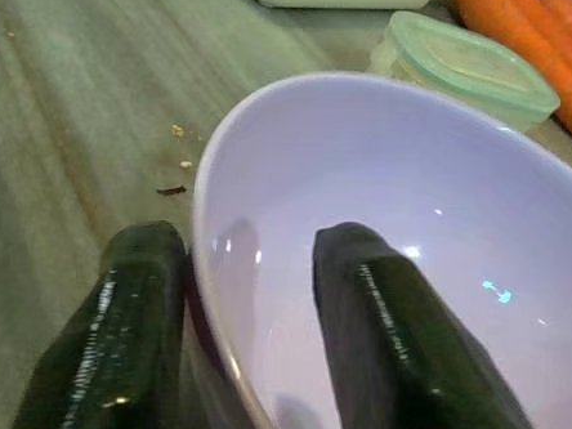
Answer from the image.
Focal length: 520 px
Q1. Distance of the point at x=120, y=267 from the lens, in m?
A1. The distance from the camera to the point at x=120, y=267 is 0.074 m.

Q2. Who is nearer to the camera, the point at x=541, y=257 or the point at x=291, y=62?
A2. In this photo, of the point at x=541, y=257 and the point at x=291, y=62, the one closer to the camera is the point at x=541, y=257.

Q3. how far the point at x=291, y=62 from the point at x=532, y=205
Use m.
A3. The real-world distance between the point at x=291, y=62 and the point at x=532, y=205 is approximately 0.141 m.

